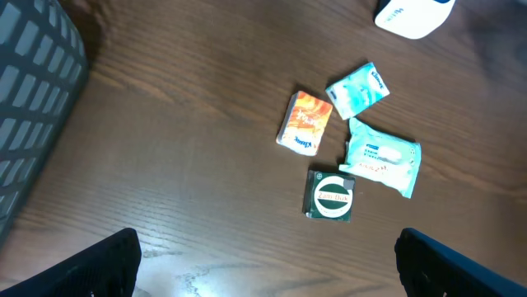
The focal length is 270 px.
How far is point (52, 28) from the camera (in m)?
0.21
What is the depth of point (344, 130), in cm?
39.4
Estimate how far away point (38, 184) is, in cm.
30.6
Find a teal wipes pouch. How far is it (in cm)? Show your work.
Pixel: (383, 157)
Opposite edges: (348, 145), (417, 172)
Size in pixels = √((417 - 348)² + (172 - 145)²) = 74 px
Real size ≈ 10.9 cm
Depth = focal length × real size / size in pixels = 270 × 10.9 / 74 = 39.8 cm
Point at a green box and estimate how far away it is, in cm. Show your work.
Pixel: (330, 186)
Opposite edges: (305, 193), (352, 199)
Size in pixels = √((352 - 305)² + (199 - 193)²) = 47 px
Real size ≈ 6.5 cm
Depth = focal length × real size / size in pixels = 270 × 6.5 / 47 = 37.3 cm
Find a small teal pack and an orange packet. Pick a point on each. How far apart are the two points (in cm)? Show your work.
Small teal pack: at (359, 90), depth ≈ 36.8 cm
Orange packet: at (308, 114), depth ≈ 35.1 cm
Gap in the image plane ≈ 8.1 cm
Depth gap = 36.8 - 35.1 = 1.7 cm
Straight-line distance = √(gap in the image plane² + depth gap²) = √(8.1² + 1.7²) = 8.3 cm
